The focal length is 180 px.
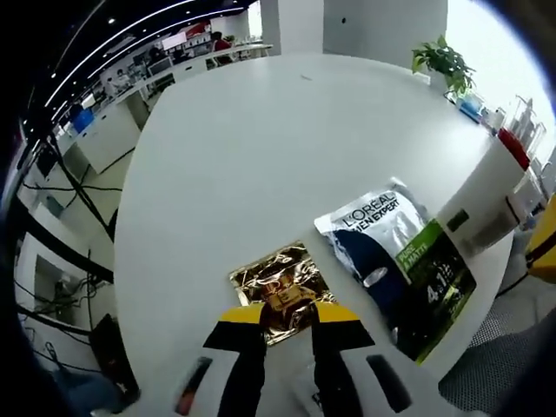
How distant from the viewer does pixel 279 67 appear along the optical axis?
1.571 feet

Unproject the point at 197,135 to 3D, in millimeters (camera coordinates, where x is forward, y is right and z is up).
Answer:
(243, -140, 131)

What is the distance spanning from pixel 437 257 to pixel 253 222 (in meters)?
0.177

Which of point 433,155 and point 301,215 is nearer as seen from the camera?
point 301,215

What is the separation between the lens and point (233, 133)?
0.237 m

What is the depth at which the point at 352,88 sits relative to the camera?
34.8cm

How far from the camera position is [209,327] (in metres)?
0.112

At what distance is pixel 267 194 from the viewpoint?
174 millimetres

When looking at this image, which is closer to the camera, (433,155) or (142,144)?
(433,155)

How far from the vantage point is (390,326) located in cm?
10.5

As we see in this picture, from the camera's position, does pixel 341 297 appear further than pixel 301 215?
No

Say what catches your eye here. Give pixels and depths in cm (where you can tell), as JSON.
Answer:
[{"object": "crinkled gold foil sachet", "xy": [280, 289], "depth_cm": 12.8}, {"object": "potted plant", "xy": [445, 62]}, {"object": "white tabletop", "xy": [261, 156], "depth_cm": 20.3}]

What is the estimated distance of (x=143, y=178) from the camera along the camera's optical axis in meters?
0.203

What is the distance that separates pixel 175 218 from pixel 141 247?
5.3 centimetres

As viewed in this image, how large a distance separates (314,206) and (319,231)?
0.088 ft

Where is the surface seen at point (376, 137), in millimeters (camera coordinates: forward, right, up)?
(224, 130, 118)

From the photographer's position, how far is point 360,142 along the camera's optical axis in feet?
0.708

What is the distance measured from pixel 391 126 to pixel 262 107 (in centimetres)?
22.7
